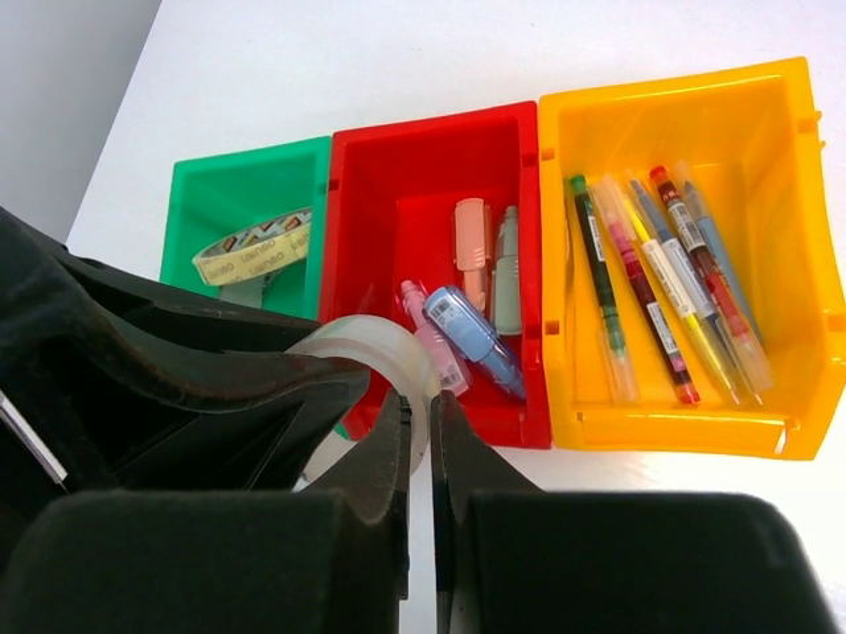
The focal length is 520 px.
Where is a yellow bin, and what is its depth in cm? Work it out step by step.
Position in the image: (742, 124)
Edges: (690, 77), (695, 451)
Apparent size = √((695 − 690)² + (451 − 77)²) = 374 px
True size ≈ 18.0 cm
Depth = focal length × true size / apparent size = 520 × 18.0 / 374 = 25.0 cm
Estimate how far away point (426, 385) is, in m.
0.142
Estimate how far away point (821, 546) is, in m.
0.253
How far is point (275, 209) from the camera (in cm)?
38.7
